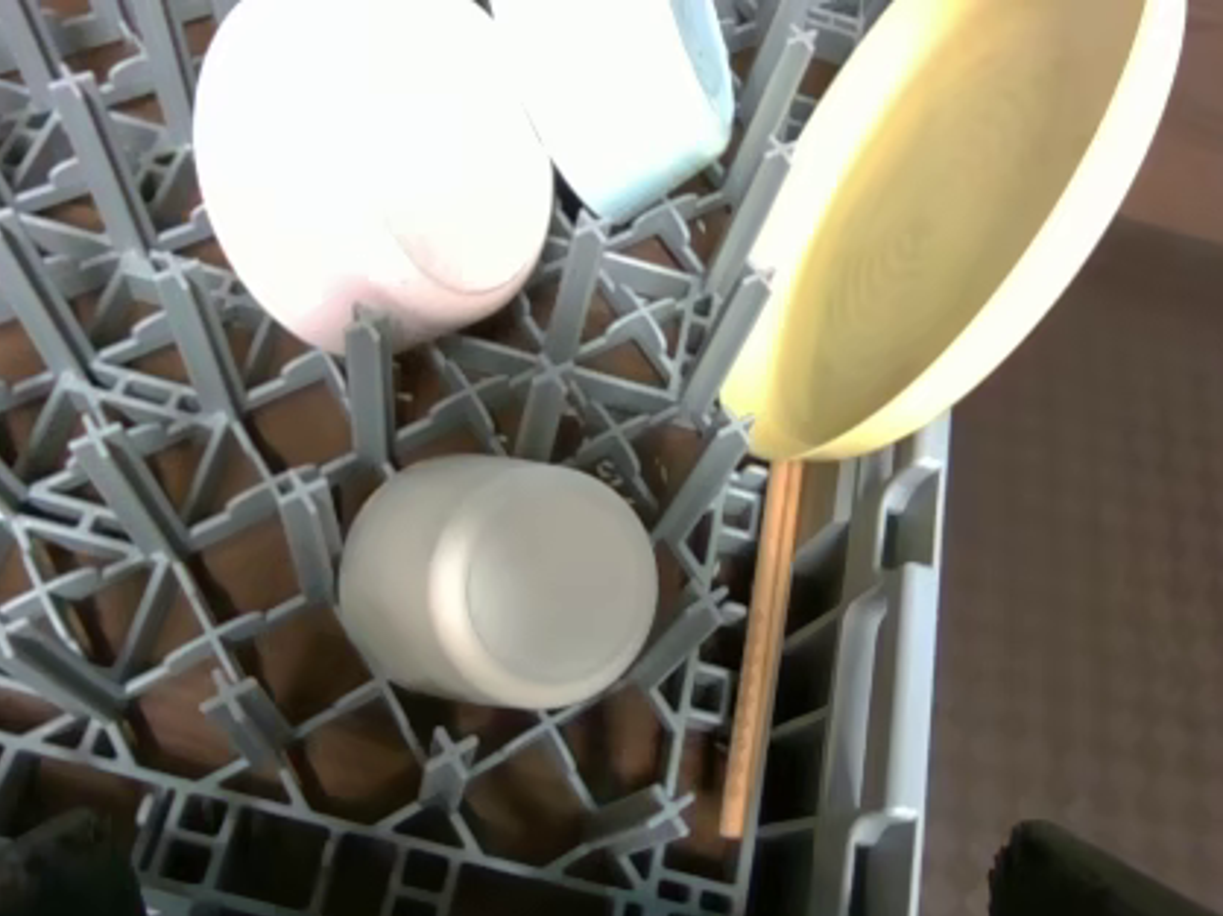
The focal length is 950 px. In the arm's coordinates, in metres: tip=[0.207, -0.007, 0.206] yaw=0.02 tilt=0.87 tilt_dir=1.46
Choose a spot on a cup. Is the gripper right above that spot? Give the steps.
Cup: at (498, 577)
Going straight down, the gripper lands at: (447, 910)
Gap right in the image ≈ 0.002 m
Gap up in the image ≈ 0.068 m
Image right, in the arm's axes = (cos(yaw), sin(yaw)) = (cos(0.02), sin(0.02)) = (1.000, 0.020)
Image up, in the arm's axes = (-sin(yaw), cos(yaw)) = (-0.020, 1.000)
Move = gap right · image right + gap up · image up = 0.002 · (1.000, 0.020) + 0.068 · (-0.020, 1.000) = (0.001, 0.068) m
New position = tip + move = (0.207, -0.007) + (0.001, 0.068) = (0.208, 0.061) m
Length of the move = √(0.001² + 0.068²) = 0.068 m
Lined up (within 0.02 m)? 0.068 ≥ 0.02, so no
